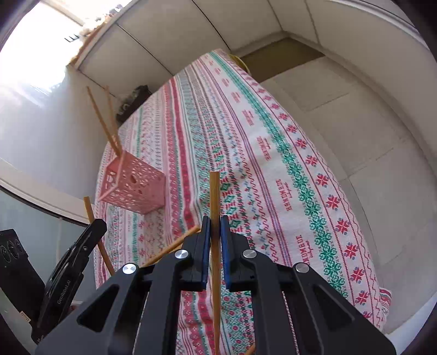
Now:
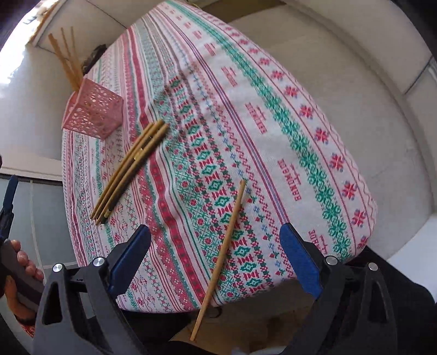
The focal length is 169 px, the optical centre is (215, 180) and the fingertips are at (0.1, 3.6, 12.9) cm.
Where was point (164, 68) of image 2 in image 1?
[211, 156]
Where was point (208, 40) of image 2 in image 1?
[261, 131]
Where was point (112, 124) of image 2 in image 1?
[153, 205]
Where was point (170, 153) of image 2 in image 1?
[213, 267]
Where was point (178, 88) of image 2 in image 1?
[227, 193]
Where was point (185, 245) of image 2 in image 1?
[218, 339]
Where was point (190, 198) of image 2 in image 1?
[229, 310]
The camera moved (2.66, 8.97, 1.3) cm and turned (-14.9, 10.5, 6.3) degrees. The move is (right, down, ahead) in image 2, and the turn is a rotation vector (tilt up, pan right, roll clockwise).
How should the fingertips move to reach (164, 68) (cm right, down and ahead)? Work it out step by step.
Same point in image 1: (211, 156)
Lens distortion: too large to triangulate
Depth by eye: about 23.0 cm
Right of the camera: about -8.7 cm
Down from the camera: about -19.1 cm
From the fingertips = (right, down, depth) - fingertips = (-8.7, -19.1, 23.0) - (0.1, 3.6, 12.9) = (-8.8, -22.7, 10.1) cm
Between the fingers? no
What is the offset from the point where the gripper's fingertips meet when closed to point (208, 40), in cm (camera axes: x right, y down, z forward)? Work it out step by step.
Same point in image 1: (261, 131)
Lens distortion: too large to triangulate
Depth by eye: about 19.8 cm
Right of the camera: about -1.1 cm
Down from the camera: about -22.4 cm
From the fingertips = (right, down, depth) - fingertips = (-1.1, -22.4, 19.8) - (0.1, 3.6, 12.9) = (-1.2, -26.0, 6.9) cm
Between the fingers? no
